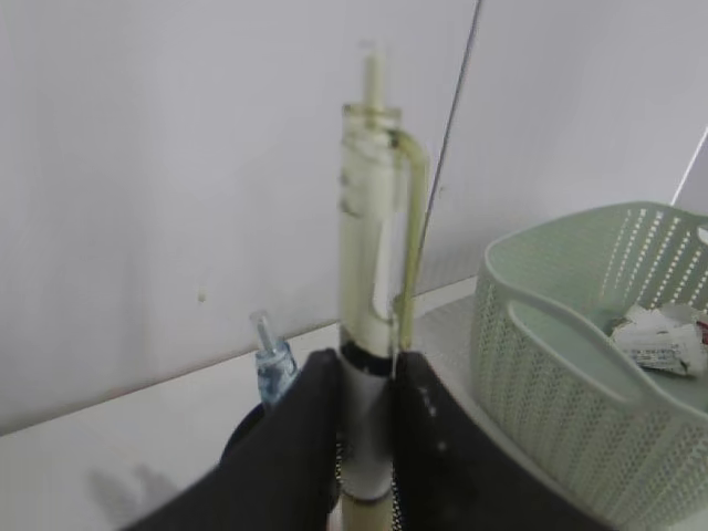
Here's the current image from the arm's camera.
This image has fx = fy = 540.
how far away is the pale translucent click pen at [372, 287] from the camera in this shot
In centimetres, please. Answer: 10.3
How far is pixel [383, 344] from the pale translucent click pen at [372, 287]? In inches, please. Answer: 0.5
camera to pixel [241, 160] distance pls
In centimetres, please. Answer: 26.9
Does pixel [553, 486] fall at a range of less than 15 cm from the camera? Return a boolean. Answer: False
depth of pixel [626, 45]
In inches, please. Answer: 16.5
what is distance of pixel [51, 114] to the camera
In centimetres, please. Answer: 21.0
